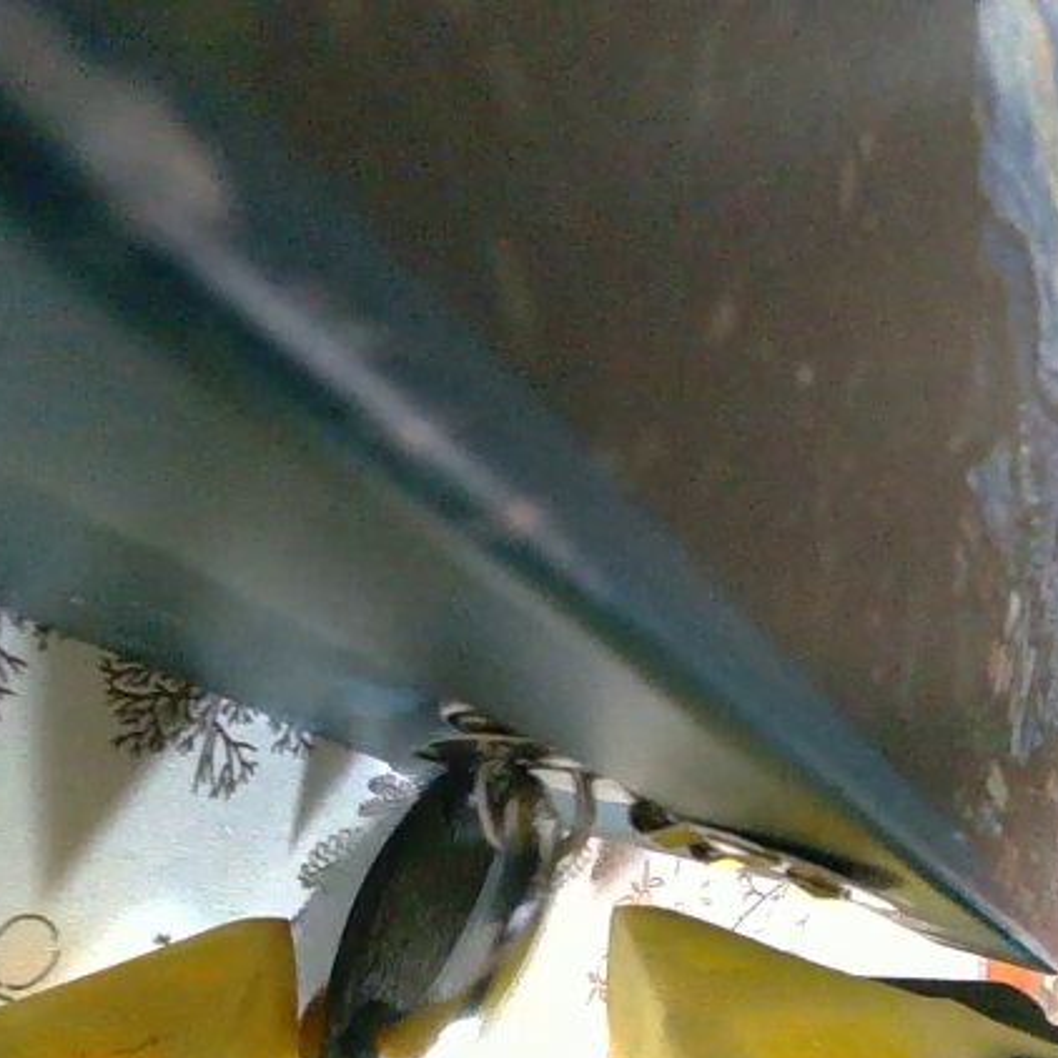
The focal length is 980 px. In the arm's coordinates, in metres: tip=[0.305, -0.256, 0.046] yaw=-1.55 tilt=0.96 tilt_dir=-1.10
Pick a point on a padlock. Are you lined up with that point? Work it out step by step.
Padlock: pixel (409, 923)
Where the gripper would land if it went straight down: (456, 960)
Offset right in the picture: about -0.005 m
Offset up in the picture: about 0.005 m
Picture right, in the arm's axes = (cos(yaw), sin(yaw)) = (cos(-1.55), sin(-1.55)) = (0.021, -1.000)
Picture up, in the arm's axes = (-sin(yaw), cos(yaw)) = (1.000, 0.021)
Move = offset right * picture right + offset up * picture up = -0.005 * (0.021, -1.000) + 0.005 * (1.000, 0.021) = (0.005, 0.005) m
Goal = tip + move = (0.305, -0.256) + (0.005, 0.005) = (0.310, -0.251) m
Distance to move = sqrt(0.005^2 + 0.005^2) = 0.007 m
Lined up (within 0.02 m)? 0.007 < 0.02, so yes
